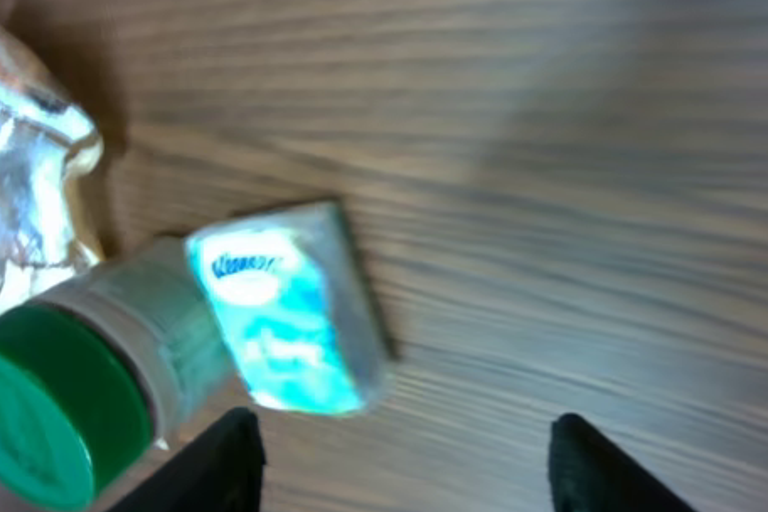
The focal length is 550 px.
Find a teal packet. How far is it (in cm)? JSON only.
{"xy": [275, 268], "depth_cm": 17.8}
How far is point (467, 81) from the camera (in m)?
0.160
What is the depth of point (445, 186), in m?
0.176
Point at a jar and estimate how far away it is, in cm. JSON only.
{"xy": [83, 374], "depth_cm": 16.1}
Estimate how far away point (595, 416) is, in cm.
19.1
